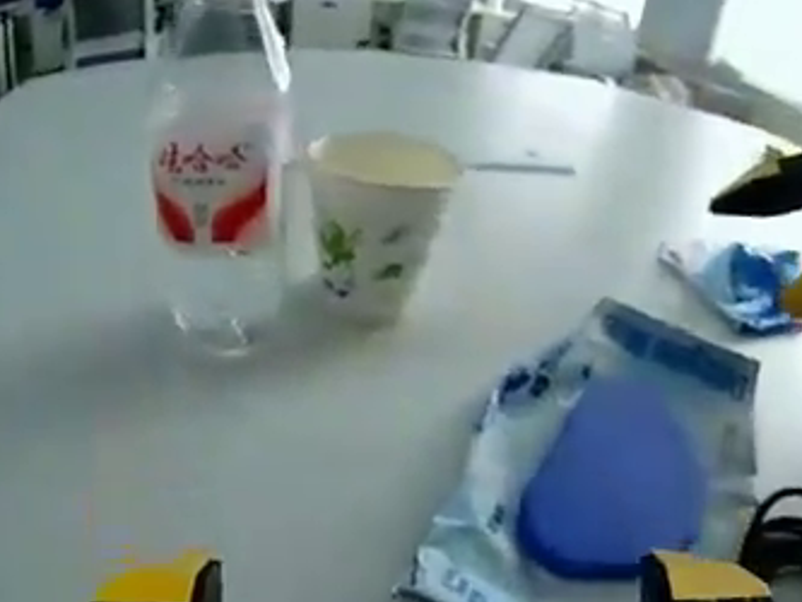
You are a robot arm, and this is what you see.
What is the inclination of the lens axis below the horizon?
About 36 deg
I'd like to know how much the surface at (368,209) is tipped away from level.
About 83 deg
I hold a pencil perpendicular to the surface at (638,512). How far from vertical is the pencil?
About 0 deg
